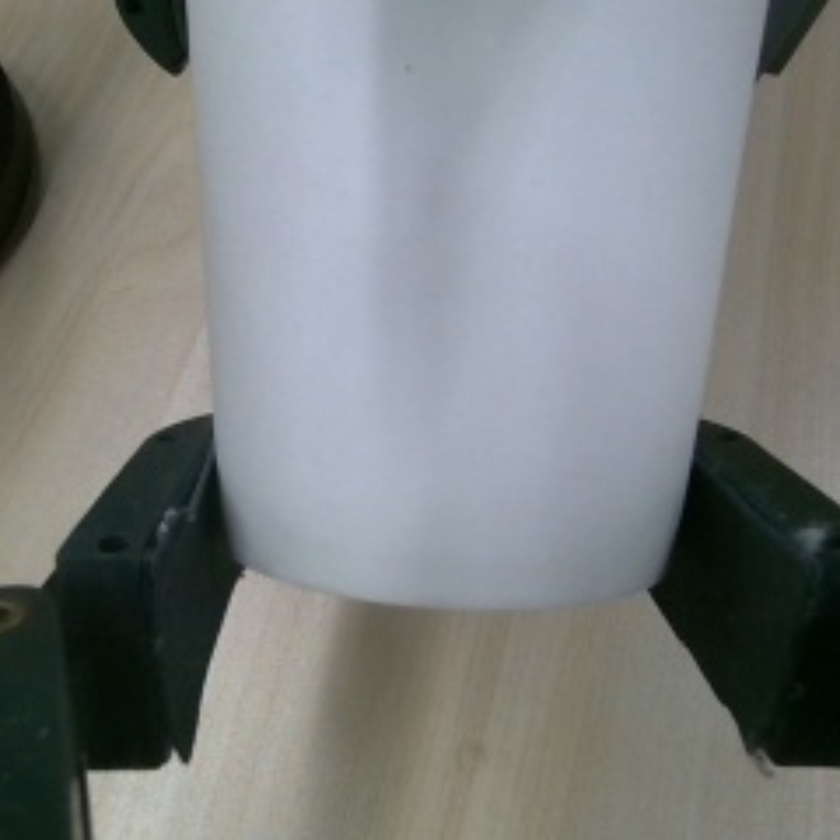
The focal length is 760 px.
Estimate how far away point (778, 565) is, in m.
0.07
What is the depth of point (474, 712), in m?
0.14
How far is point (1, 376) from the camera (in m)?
0.17
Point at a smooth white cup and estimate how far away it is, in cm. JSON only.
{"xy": [467, 299], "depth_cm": 6.4}
